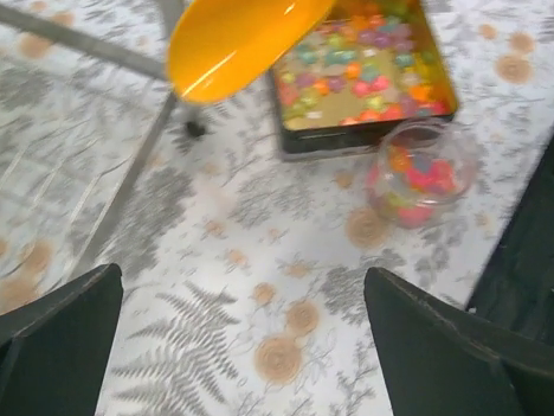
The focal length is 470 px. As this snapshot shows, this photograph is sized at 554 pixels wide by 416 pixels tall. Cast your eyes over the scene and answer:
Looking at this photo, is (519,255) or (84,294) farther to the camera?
(519,255)

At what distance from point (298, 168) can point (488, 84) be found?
23.5cm

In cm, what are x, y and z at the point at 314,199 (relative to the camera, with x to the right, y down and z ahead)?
(3.5, -0.8, 45.2)

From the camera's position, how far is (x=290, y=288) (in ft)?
1.36

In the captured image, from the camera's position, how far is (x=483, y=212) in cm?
45.9

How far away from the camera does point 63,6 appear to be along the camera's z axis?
1.736 feet

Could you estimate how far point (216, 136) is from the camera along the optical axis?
0.47 m

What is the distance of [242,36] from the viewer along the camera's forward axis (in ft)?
0.90

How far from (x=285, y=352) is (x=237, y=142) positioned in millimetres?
210

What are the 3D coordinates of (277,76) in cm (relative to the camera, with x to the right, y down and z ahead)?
(0.0, -13.8, 49.4)

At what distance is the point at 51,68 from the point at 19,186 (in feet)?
0.47

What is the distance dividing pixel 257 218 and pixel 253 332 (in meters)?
0.11

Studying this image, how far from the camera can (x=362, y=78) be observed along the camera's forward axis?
1.645 ft

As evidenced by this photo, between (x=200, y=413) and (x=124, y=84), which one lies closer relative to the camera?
(x=200, y=413)

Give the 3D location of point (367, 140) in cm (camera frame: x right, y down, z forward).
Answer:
(8.6, -6.4, 45.3)

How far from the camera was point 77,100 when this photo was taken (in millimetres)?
480

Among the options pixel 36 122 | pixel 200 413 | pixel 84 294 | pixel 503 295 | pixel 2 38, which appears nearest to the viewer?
pixel 84 294

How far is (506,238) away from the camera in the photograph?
1.475 ft

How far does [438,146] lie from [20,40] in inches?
18.31

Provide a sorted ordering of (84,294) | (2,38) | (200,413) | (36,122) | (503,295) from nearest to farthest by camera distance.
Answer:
(84,294) < (200,413) < (503,295) < (36,122) < (2,38)

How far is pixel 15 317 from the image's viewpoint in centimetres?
9.4

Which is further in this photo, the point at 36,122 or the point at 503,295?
the point at 36,122

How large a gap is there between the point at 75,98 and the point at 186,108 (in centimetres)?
13.1
